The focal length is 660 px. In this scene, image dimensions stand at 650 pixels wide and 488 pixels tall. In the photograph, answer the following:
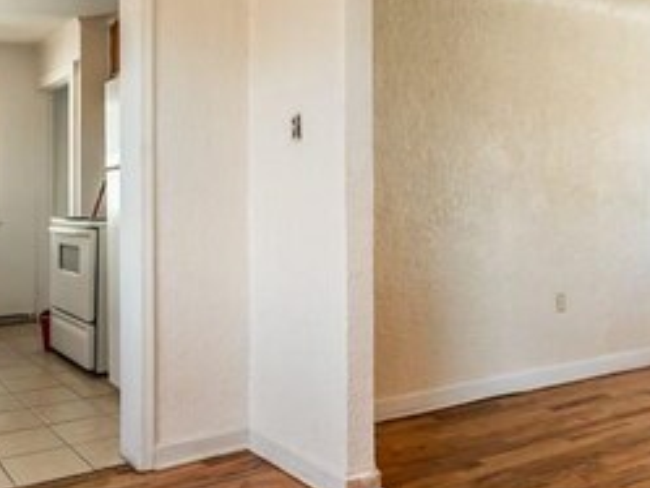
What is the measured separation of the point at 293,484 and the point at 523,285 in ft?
6.69

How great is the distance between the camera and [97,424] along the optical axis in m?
3.14

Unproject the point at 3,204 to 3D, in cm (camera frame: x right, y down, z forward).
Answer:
(-288, -34, 546)

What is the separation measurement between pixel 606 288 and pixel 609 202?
54 cm

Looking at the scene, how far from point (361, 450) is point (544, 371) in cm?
201

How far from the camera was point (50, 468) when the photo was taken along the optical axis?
261 centimetres

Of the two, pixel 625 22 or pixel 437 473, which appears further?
pixel 625 22

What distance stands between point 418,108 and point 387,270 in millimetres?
858

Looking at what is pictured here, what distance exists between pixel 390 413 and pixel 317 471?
960 millimetres

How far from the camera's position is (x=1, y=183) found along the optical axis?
5.44 meters

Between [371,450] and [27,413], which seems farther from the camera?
[27,413]

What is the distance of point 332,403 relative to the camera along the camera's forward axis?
8.62 feet

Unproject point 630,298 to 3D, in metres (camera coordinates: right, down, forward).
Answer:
(1.87, 0.33, 4.86)

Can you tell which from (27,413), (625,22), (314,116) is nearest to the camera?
(314,116)

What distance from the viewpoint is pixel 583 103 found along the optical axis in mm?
4434

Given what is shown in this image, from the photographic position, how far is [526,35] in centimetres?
407

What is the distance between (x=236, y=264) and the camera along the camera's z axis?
9.56ft

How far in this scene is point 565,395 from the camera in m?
4.18

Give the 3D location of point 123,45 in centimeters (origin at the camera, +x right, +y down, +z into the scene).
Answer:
(-85, -84, 264)

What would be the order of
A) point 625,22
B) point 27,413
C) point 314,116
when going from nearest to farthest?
1. point 314,116
2. point 27,413
3. point 625,22

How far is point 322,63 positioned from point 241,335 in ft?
3.99

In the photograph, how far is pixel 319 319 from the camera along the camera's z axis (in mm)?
2667
